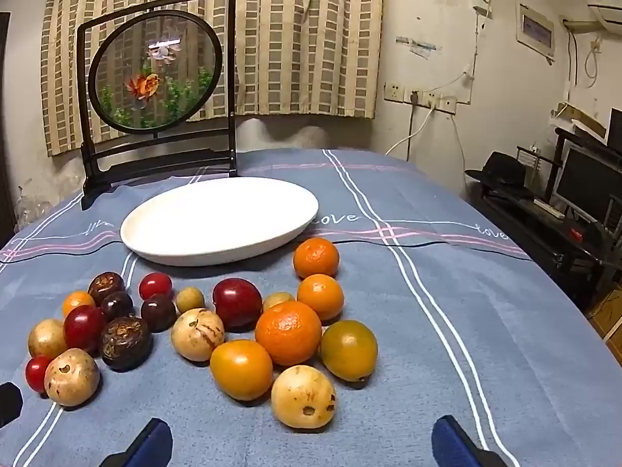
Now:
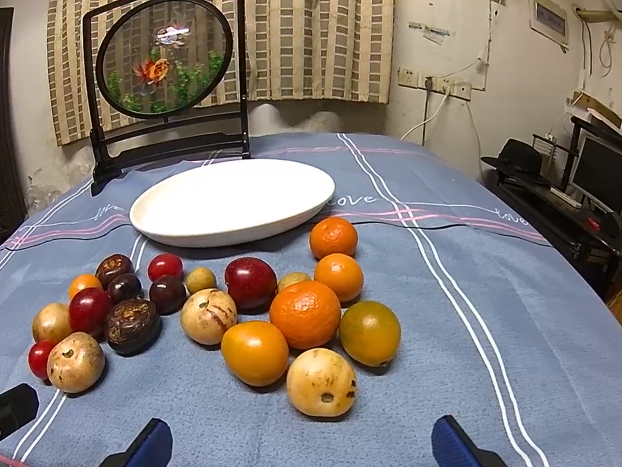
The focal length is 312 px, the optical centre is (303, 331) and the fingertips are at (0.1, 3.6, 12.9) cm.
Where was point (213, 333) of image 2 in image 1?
[202, 350]
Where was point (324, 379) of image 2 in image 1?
[305, 394]
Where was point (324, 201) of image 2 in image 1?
[308, 221]
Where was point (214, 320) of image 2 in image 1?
[203, 338]
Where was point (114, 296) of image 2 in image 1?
[107, 313]
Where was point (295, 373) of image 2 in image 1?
[279, 388]
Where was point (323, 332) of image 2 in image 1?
[305, 349]
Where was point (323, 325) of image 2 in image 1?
[305, 343]
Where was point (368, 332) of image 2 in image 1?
[347, 349]
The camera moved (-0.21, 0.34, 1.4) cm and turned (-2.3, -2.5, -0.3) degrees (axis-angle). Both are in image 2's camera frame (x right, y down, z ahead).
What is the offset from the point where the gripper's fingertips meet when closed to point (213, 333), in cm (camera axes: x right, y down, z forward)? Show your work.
Same point in image 1: (202, 350)
Lens distortion: small
Corrected for the turn = (202, 350) rotated by (2.3, 2.5, 0.3) degrees = (217, 337)
Shift in x = 217 − 213 = 4 px, too small to triangulate
Estimated depth ≈ 19.5 cm
Right of the camera ≈ -5.8 cm
Down from the camera ≈ 0.1 cm
From the fingertips = (right, down, depth) − fingertips = (-5.8, 0.1, 19.5) − (0.1, 3.6, 12.9) = (-5.9, -3.5, 6.6) cm
Would closing now pinch that exact spot? no
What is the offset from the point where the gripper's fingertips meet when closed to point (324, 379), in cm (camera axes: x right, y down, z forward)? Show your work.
Same point in image 1: (305, 394)
Lens distortion: small
Corrected for the turn = (305, 394) rotated by (2.3, 2.5, 0.3) degrees = (318, 381)
Shift in x = 318 − 324 = -6 px, too small to triangulate
Estimated depth ≈ 15.3 cm
Right of the camera = (x − centre x) × depth ÷ focal length = (324 − 303) × 15.3 ÷ 312 = 1.0 cm
Down from the camera = (y − centre y) × depth ÷ focal length = (379 − 331) × 15.3 ÷ 312 = 2.4 cm
From the fingertips = (right, down, depth) − fingertips = (1.0, 2.4, 15.3) − (0.1, 3.6, 12.9) = (0.9, -1.2, 2.4) cm
Would closing now pinch that exact spot? no
